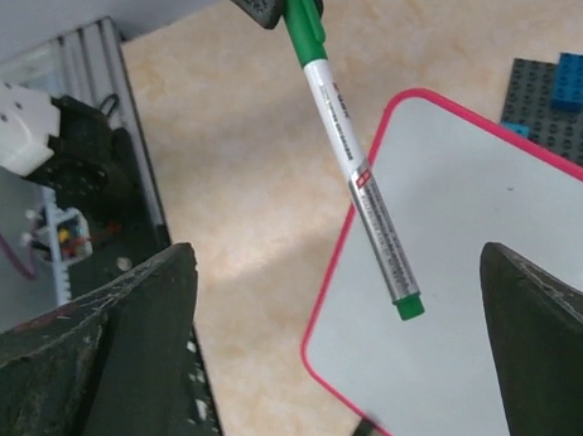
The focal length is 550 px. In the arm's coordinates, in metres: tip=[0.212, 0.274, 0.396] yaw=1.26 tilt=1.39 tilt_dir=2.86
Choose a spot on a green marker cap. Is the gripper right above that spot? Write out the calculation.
Green marker cap: at (300, 8)
Where the gripper would land: (408, 409)
Error right in the image ≈ -0.017 m
Error up in the image ≈ 0.102 m
Image right, in the arm's axes = (cos(yaw), sin(yaw)) = (cos(1.26), sin(1.26)) = (0.306, 0.952)
Image up, in the arm's axes = (-sin(yaw), cos(yaw)) = (-0.952, 0.306)
Move = error right × image right + error up × image up = -0.017 × (0.306, 0.952) + 0.102 × (-0.952, 0.306) = (-0.102, 0.015) m
Target = tip + move = (0.212, 0.274) + (-0.102, 0.015) = (0.110, 0.289) m
Length of the move = √((-0.102)² + 0.015²) = 0.103 m
Lined up (within 0.02 m)? 0.103 ≥ 0.02, so no
